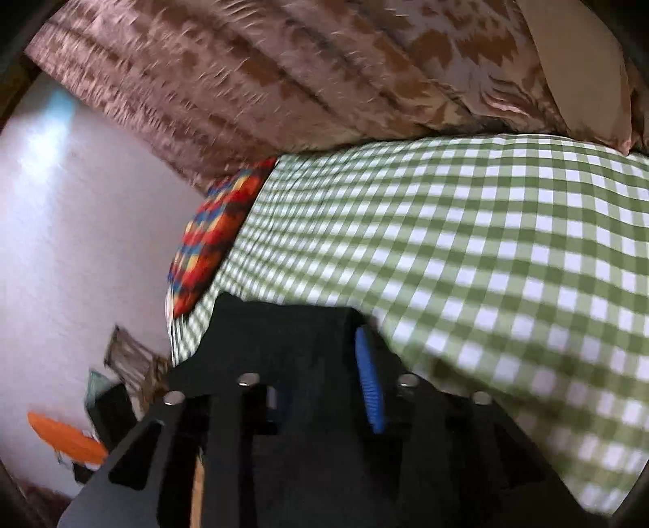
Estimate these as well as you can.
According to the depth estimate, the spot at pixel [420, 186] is 23.2 centimeters from the camera.
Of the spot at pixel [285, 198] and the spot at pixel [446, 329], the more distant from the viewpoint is the spot at pixel [285, 198].
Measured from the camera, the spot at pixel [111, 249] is 124.4 centimeters away.
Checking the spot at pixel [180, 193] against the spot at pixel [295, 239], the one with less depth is the spot at pixel [295, 239].
